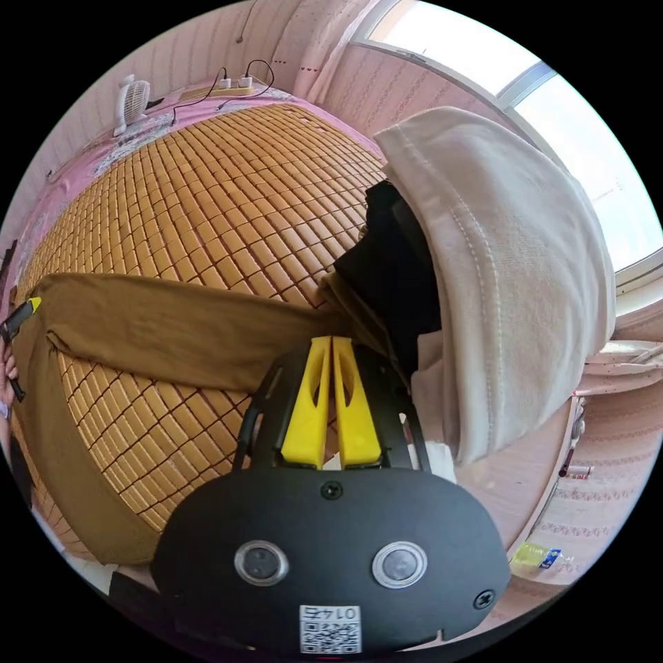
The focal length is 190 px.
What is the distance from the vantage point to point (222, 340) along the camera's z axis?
0.647 ft

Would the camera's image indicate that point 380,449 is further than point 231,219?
No

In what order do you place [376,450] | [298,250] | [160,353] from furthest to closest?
[298,250] → [160,353] → [376,450]

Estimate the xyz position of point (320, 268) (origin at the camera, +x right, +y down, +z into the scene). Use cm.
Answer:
(-1.6, -9.2, 24.9)

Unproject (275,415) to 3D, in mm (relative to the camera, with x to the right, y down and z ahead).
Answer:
(-22, 30, 70)

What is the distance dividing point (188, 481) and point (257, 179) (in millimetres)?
452

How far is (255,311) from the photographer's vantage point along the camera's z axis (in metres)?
0.211

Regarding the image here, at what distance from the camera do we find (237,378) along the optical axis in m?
0.197

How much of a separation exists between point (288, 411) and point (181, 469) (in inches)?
8.90

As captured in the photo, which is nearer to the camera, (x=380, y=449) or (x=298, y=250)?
(x=380, y=449)

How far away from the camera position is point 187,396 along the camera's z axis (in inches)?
7.00

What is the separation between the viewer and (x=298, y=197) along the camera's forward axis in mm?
261

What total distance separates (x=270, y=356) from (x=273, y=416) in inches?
5.94

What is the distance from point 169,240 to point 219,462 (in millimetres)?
295

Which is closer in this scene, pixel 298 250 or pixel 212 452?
pixel 212 452

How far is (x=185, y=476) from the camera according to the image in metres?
0.157

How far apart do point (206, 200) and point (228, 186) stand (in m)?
0.044

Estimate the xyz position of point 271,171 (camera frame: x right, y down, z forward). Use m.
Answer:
(-0.107, -0.294, 0.257)

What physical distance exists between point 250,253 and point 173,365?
16.5 cm

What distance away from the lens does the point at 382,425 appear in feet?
0.219

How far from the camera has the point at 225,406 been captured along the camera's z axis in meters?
0.189

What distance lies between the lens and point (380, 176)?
33.9 cm

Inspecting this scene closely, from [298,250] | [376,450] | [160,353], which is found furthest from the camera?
[298,250]
